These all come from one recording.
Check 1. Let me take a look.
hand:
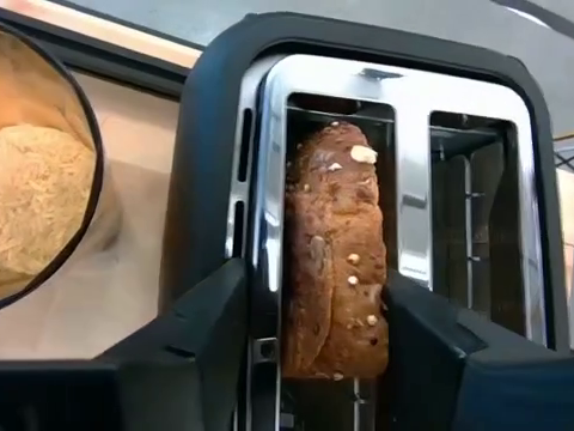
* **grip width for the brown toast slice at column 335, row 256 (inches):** 0.9
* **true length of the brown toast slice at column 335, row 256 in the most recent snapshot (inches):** 2.6
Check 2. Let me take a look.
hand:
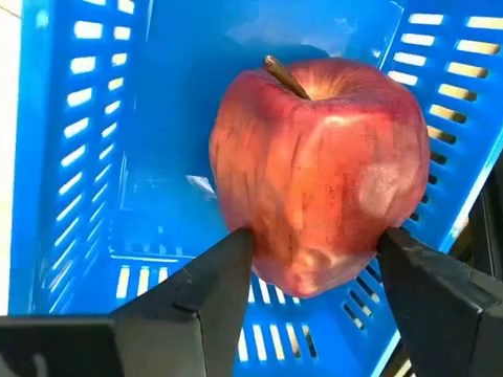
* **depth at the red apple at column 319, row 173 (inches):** 3.5
